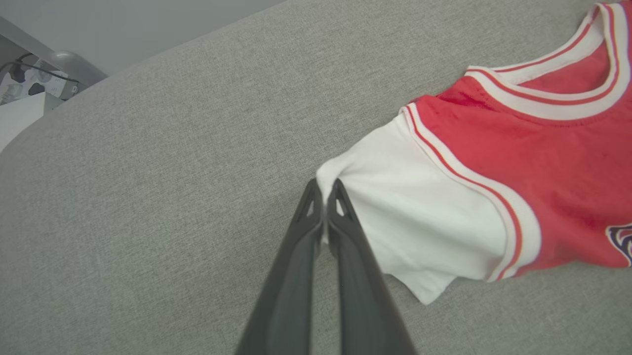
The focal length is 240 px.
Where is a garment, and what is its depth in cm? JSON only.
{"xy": [488, 179], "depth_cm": 15.7}
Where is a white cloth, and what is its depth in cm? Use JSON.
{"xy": [433, 227], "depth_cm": 13.2}
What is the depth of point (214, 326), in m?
0.16
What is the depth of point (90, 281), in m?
0.17
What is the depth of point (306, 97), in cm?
19.7
